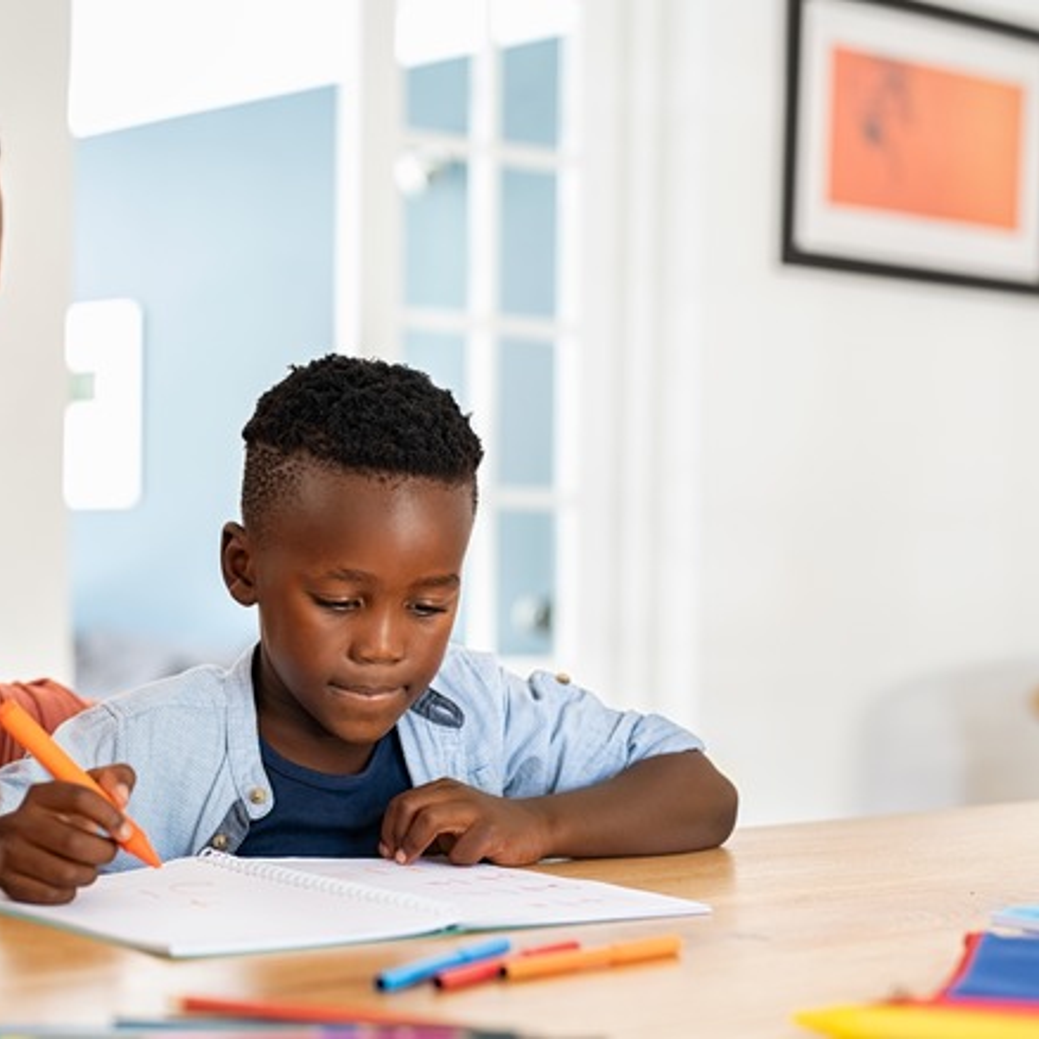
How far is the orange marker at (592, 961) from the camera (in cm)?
98.7
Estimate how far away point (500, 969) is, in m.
0.94
